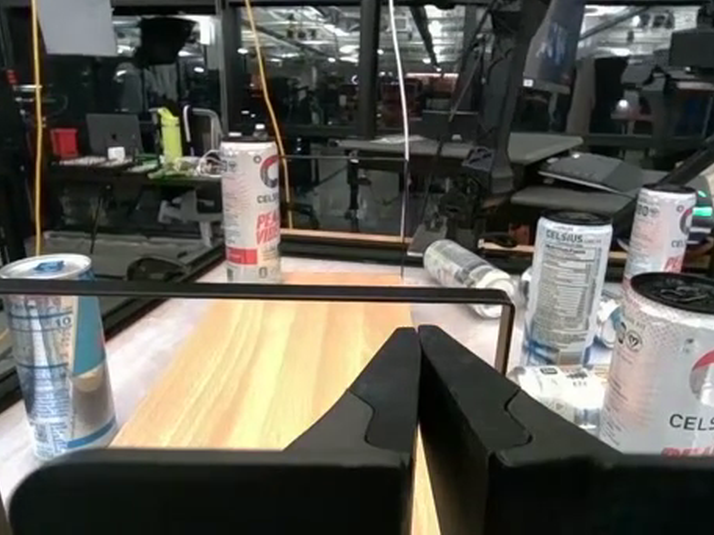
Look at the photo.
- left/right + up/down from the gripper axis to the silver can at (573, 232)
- Shift 14.6 cm to the right and 5.6 cm down.
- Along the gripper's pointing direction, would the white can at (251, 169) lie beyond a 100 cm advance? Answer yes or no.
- no
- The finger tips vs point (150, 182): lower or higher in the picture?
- The finger tips are lower in the picture.
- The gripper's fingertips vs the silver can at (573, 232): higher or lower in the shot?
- The gripper's fingertips are lower in the shot.
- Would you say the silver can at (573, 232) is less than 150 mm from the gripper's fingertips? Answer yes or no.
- no
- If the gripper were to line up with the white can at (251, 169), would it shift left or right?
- Left, no doubt.
